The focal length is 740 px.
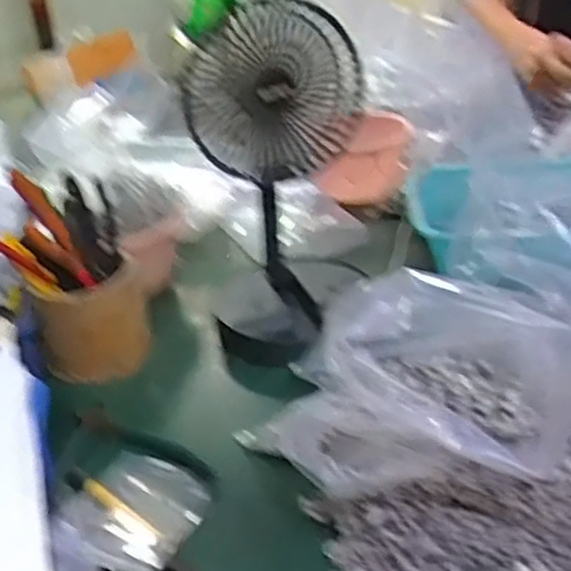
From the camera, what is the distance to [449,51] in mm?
967

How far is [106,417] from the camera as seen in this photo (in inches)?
23.95

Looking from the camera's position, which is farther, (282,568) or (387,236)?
(387,236)

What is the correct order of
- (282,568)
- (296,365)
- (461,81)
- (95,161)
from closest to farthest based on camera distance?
(282,568), (296,365), (95,161), (461,81)

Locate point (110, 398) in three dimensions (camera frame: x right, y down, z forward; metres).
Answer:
(-0.152, 0.098, 0.634)

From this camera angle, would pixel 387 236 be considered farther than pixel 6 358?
Yes

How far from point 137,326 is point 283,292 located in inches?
6.13

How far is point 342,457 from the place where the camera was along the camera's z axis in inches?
19.76

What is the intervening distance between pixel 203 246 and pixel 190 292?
0.08 m

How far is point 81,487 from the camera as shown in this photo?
1.762 feet

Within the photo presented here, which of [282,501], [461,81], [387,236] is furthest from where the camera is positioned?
[461,81]

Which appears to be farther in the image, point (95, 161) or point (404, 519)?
point (95, 161)

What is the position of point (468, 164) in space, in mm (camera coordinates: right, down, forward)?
(200, -134, 824)

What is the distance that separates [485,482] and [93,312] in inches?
14.25

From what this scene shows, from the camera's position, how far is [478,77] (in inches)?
37.81

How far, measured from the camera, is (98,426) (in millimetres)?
599

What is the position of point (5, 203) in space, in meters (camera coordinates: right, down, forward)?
(-0.271, -0.080, 0.696)

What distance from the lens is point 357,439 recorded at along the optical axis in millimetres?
500

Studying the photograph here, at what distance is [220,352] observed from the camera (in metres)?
0.68

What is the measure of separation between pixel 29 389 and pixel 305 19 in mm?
403

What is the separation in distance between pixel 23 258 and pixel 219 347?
19.4 centimetres

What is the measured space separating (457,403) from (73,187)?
1.262 ft

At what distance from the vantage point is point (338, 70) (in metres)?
0.68
